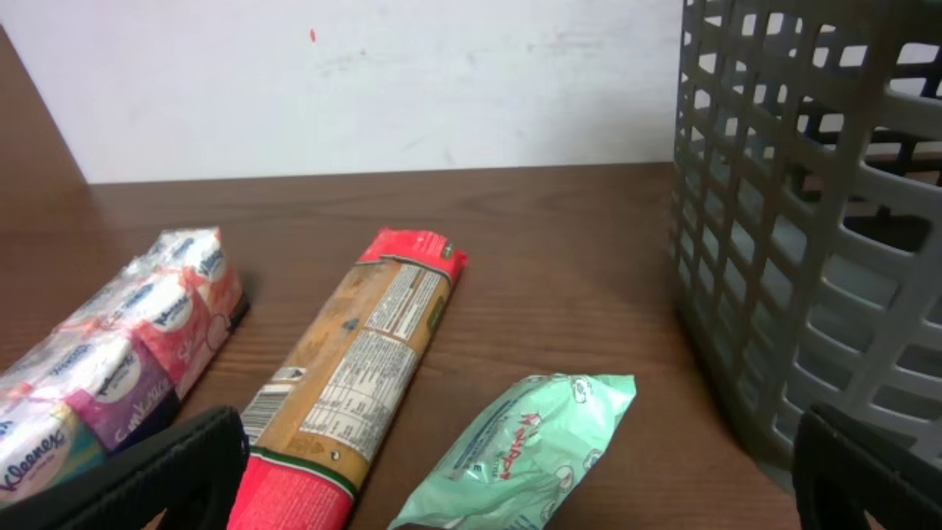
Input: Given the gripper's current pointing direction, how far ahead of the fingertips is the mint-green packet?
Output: 9.2 cm
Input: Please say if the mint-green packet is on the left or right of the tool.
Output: right
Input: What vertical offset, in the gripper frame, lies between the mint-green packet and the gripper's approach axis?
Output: down: 10.4 cm
